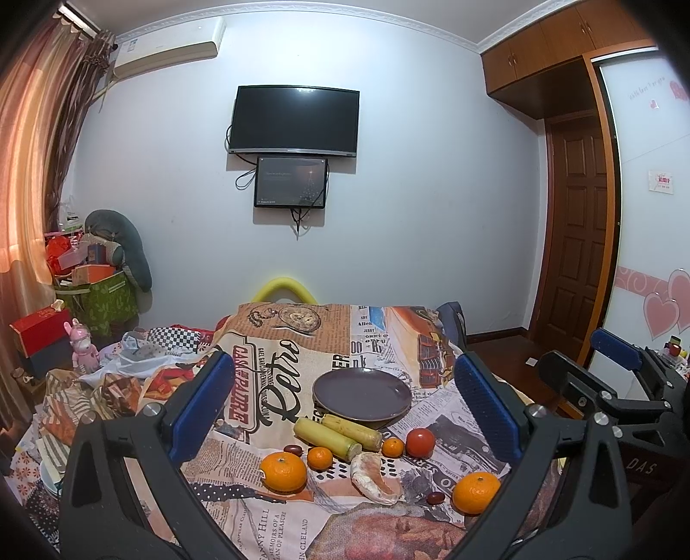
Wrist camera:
Operator: Is the red tomato at (x=419, y=442) located more distant from the camera compared to the dark purple plate at (x=361, y=392)? Reply YES or NO.
Robot: NO
Operator: Is the peeled pomelo segment at (x=375, y=478) located more distant from the camera compared to the cloth-covered table at (x=276, y=345)? Reply YES or NO.
Robot: NO
Operator: Is the point at (x=286, y=132) located more distant from the camera compared to the point at (x=413, y=350)? Reply YES or NO.
Robot: YES
Operator: Is the point at (x=337, y=51) located more distant from the camera compared to the point at (x=521, y=221)? Reply YES or NO.
Robot: NO
